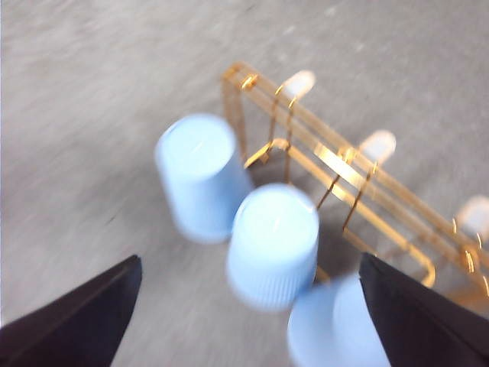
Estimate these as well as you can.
Should you shift left or right to be lined up with the blue cup at x=206, y=181?
a: right
b: left
b
How far should I advance the hand so its fingertips are level with the blue cup at x=206, y=181?
a: 8 cm
b: 12 cm
b
